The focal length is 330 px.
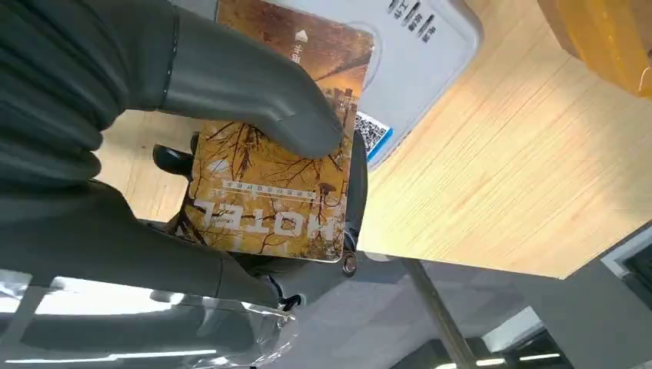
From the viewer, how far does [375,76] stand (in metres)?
0.120

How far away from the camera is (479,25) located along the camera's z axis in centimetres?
11.7

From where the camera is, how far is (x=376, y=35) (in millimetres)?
111
